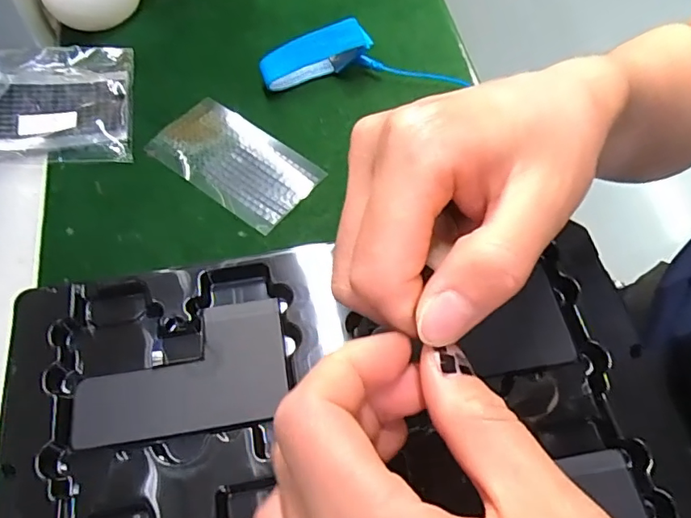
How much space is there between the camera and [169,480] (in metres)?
0.218

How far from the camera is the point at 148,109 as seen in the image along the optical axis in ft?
1.188

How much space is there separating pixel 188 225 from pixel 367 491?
0.238 metres

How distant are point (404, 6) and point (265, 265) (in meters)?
0.276

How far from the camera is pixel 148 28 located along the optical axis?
385 millimetres

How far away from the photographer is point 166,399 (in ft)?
0.785

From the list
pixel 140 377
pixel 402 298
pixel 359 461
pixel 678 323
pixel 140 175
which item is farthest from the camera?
pixel 140 175

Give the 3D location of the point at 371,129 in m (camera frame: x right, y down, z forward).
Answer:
(0.008, -0.041, 0.166)

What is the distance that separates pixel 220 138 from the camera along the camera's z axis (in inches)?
13.74

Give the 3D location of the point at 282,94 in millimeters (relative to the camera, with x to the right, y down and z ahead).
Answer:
(-44, -115, 372)

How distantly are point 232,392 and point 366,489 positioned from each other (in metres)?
0.144

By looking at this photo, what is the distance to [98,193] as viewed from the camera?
329 millimetres

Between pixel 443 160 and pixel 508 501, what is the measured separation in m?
0.087

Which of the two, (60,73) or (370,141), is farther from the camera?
(60,73)

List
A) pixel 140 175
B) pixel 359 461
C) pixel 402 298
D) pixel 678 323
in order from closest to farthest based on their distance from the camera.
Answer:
pixel 359 461 → pixel 402 298 → pixel 678 323 → pixel 140 175

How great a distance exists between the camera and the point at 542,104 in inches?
6.49

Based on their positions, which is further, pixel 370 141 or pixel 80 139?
pixel 80 139

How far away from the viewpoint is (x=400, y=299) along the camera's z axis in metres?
0.149

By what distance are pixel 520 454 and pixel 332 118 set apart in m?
0.268

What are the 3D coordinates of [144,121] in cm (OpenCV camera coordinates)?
(-13.5, -9.3, 35.7)

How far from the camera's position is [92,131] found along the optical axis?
13.45 inches

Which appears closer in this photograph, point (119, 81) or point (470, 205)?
point (470, 205)

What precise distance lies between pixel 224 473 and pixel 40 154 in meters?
0.241
